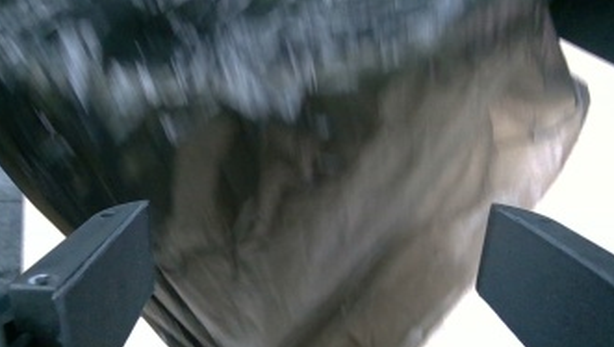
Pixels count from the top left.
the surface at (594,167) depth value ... 35.1cm
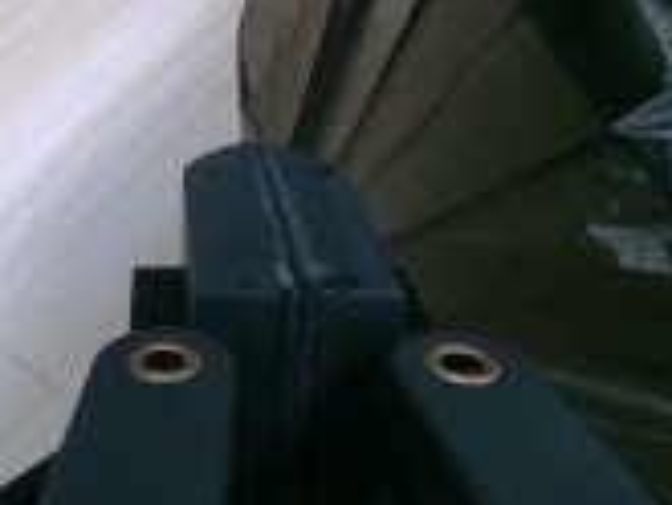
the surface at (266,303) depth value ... 8.3cm
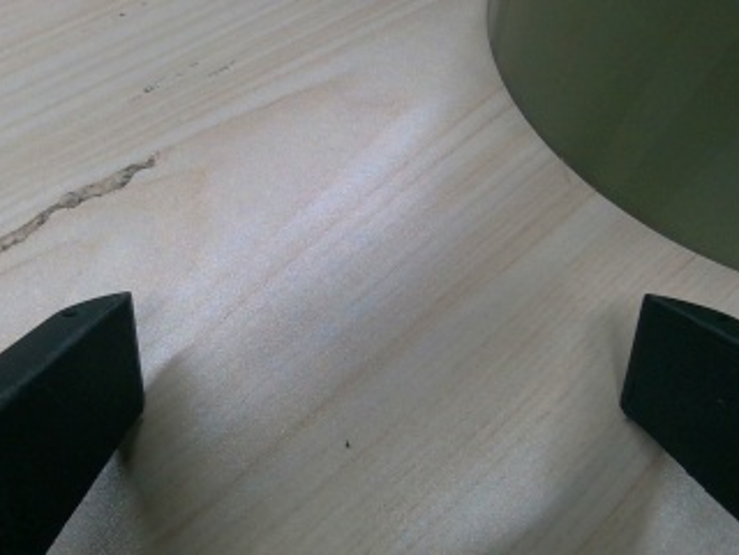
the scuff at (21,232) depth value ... 10.7cm
